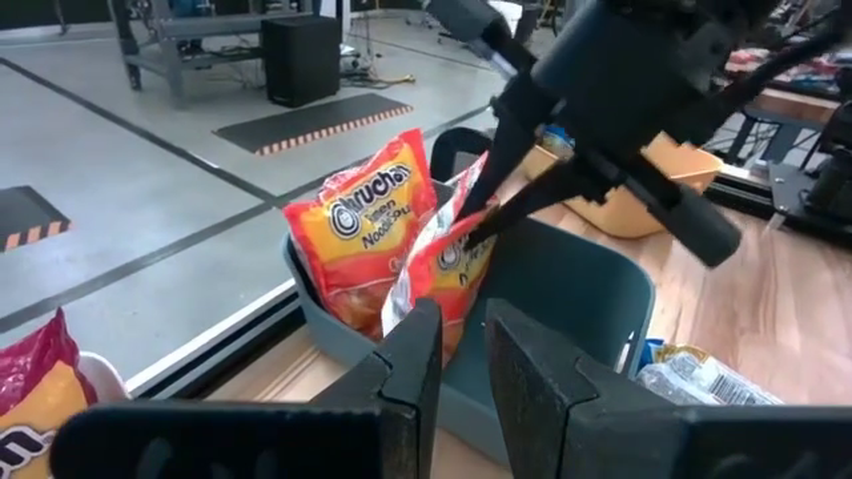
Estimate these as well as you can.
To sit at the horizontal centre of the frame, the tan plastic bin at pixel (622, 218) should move left.
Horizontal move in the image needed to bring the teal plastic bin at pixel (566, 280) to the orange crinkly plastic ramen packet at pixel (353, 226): left.
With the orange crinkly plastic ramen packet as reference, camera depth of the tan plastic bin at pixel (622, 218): farther.
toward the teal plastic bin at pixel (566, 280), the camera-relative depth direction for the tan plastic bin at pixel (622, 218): closer
